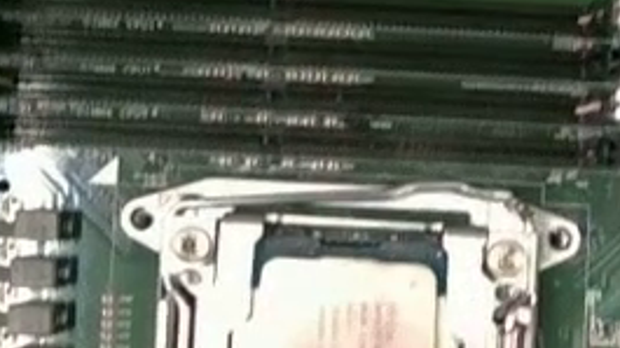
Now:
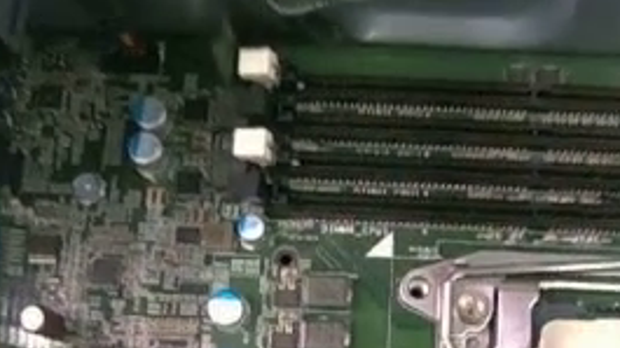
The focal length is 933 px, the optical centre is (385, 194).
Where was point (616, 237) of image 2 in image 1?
[360, 162]
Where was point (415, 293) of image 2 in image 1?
[137, 224]
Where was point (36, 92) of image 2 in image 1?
out of view
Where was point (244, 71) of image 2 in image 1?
out of view
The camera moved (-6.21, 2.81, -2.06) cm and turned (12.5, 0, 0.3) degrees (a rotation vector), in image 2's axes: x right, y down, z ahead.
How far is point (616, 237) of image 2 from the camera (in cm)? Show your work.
Match in image 1: (360, 162)
Lens distortion: small
Without the rotation = (360, 162) rotated by (-12.5, 0, -0.3) degrees = (360, 368)
Parallax in x = 360 - 616 = -256 px
Pixels from centre = 360 - 385 = -25 px
Depth = (focal length * move right - pixels from centre * move ahead) / parallax = (933 * (-6.21) - (-25) * (-2.06)) / (-256) = (-5793.93 - 51.5) / (-256) = -5845.43 / (-256) = 22.8 cm
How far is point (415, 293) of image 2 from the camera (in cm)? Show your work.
Match in image 1: (137, 224)
Lens distortion: small
Without the rotation = (137, 224) rotated by (-12.5, 0, -0.3) degrees = (130, 434)
Parallax in x = 130 - 415 = -285 px
Pixels from centre = 130 - 385 = -255 px
Depth = (focal length * move right - pixels from centre * move ahead) / parallax = (933 * (-6.21) - (-255) * (-2.06)) / (-285) = (-5793.93 - 525.3) / (-285) = -6319.23 / (-285) = 22.2 cm
